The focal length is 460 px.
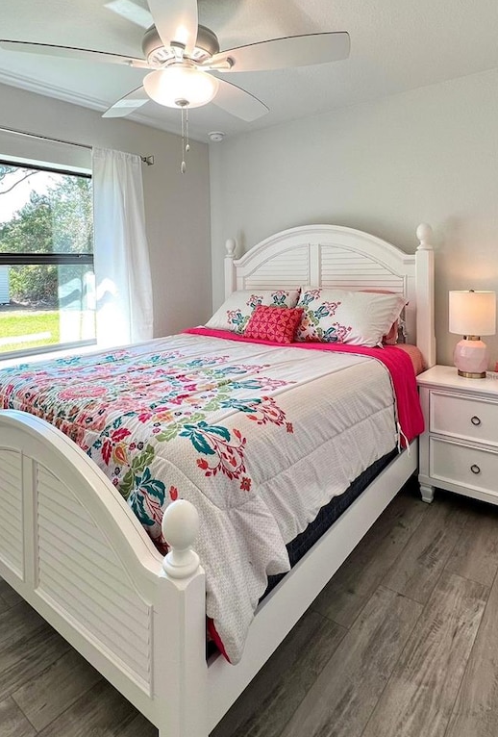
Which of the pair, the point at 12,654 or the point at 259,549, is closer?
the point at 259,549

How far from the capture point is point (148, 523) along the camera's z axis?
1213 mm

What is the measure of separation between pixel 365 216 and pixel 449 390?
1.40 meters

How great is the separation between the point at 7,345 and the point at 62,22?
1.81 meters

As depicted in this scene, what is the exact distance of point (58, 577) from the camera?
141cm

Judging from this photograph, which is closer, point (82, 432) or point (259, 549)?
point (259, 549)

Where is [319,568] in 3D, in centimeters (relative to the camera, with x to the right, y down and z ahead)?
(25, 70, 162)

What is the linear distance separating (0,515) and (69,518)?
0.53 meters

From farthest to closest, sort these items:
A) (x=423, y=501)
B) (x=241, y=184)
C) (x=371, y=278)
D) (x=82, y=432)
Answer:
(x=241, y=184), (x=371, y=278), (x=423, y=501), (x=82, y=432)

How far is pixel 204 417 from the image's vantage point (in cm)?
142

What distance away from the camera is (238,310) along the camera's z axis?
3.22 meters

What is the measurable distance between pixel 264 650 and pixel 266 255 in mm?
2839

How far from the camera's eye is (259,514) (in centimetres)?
127

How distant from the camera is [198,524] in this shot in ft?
3.47

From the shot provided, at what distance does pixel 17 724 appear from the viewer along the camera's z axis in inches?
50.9

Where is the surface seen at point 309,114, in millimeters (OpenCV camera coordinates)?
(425, -1820, 3343)

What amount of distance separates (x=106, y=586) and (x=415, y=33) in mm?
2690

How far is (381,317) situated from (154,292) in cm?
180

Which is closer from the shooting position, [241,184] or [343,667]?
[343,667]

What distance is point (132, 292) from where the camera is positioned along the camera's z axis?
10.9 feet

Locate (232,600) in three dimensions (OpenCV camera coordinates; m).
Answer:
(-0.04, 0.57, 1.11)

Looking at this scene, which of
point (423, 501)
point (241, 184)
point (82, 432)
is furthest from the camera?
point (241, 184)

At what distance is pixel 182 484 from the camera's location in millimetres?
1185
